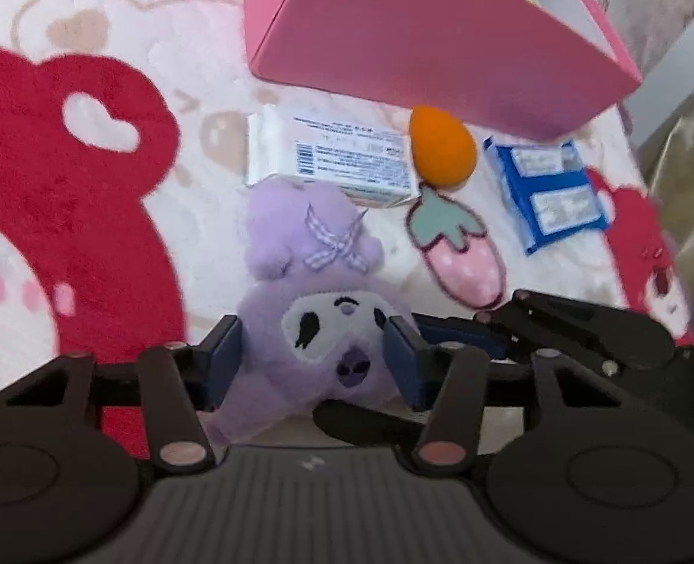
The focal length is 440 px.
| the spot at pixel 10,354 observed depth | 4.9 in |
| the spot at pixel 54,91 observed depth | 6.2 in |
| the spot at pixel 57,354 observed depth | 5.3 in |
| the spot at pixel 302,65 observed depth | 8.3 in |
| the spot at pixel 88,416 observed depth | 2.7 in |
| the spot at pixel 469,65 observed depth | 9.0 in |
